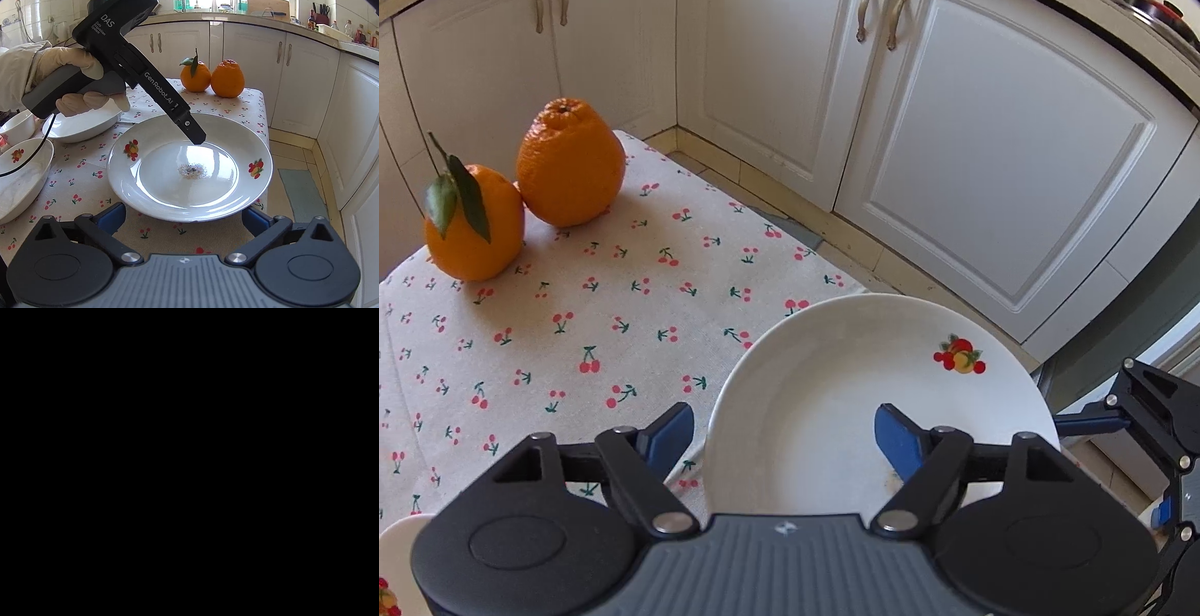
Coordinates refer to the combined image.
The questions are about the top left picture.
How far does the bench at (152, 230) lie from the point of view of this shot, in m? 0.150 m
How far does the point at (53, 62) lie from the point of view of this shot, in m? 0.114 m
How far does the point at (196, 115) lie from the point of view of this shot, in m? 0.247 m
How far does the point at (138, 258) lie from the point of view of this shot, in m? 0.053 m
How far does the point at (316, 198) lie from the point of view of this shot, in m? 0.792 m
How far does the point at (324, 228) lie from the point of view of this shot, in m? 0.067 m
